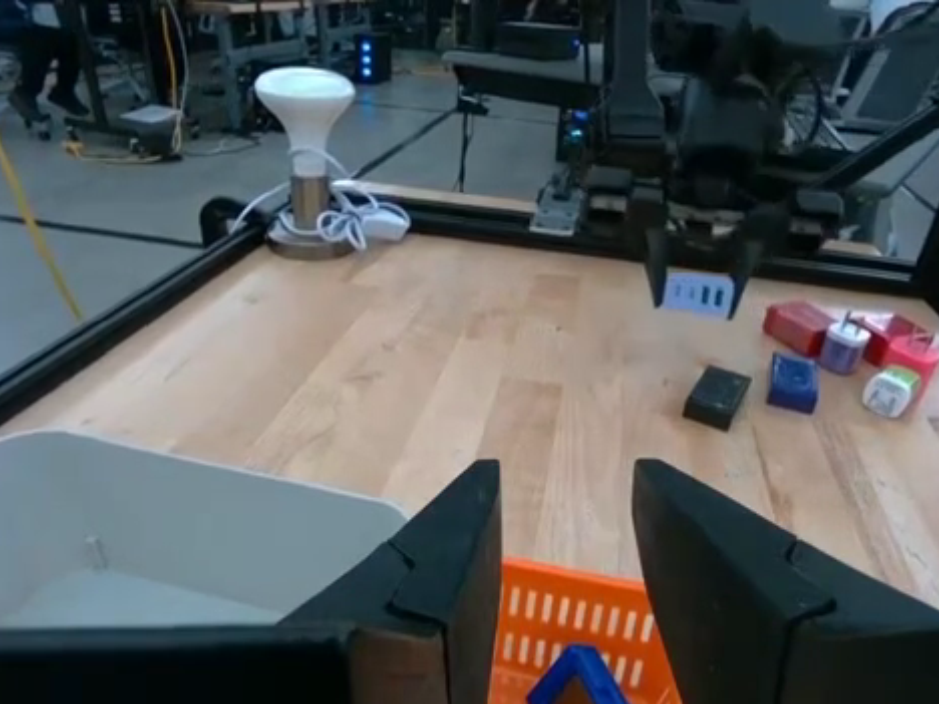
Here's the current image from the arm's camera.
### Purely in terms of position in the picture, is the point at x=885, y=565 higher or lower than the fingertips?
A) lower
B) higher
A

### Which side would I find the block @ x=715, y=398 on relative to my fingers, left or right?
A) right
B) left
A

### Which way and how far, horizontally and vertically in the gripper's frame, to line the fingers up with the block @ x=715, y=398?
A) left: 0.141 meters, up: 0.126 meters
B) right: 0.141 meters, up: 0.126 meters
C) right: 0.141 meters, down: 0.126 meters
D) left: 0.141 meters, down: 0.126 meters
C

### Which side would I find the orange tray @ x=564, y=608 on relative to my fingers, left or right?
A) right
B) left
A

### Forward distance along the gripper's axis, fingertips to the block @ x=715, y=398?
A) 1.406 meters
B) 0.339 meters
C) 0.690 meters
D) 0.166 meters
B

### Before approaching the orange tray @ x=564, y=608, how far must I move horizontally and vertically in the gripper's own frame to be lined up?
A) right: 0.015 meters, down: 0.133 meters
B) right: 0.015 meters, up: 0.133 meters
A

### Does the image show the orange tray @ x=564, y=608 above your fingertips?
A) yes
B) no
B

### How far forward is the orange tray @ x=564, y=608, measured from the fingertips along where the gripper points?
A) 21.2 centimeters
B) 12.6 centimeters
B

